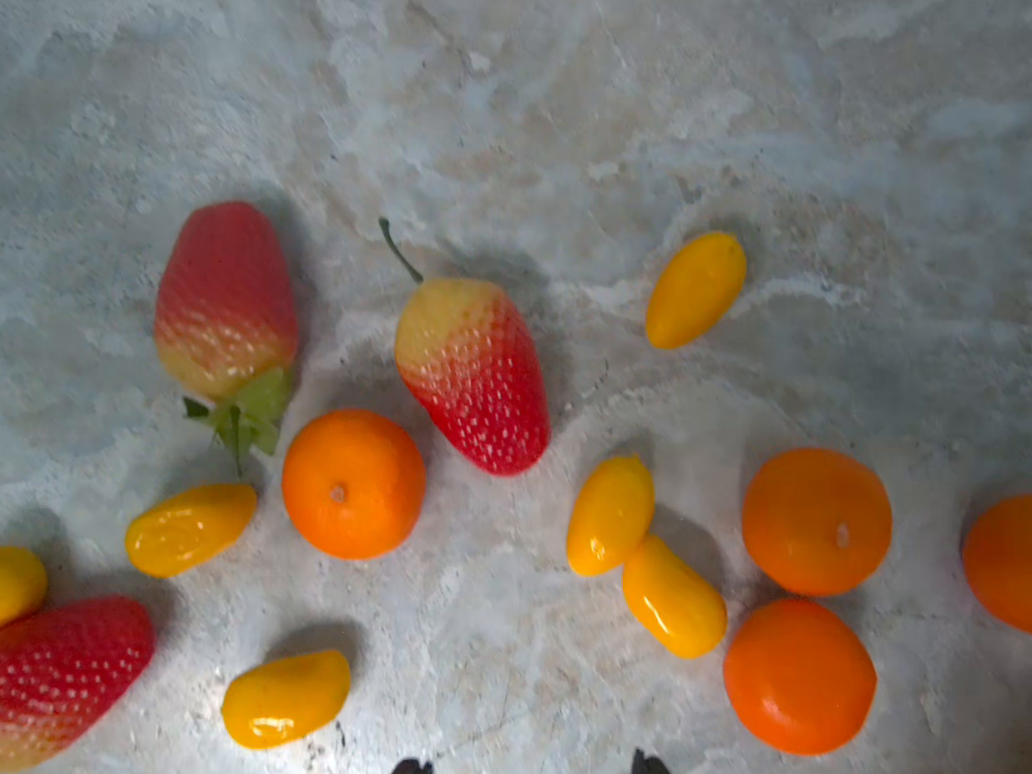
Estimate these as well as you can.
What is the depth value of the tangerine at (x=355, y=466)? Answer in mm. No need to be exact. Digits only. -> 162
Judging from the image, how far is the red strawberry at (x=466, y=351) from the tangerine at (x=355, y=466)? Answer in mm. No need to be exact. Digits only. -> 44
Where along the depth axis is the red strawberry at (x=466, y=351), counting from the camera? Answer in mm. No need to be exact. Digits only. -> 162
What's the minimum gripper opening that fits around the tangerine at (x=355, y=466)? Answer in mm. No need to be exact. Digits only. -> 42
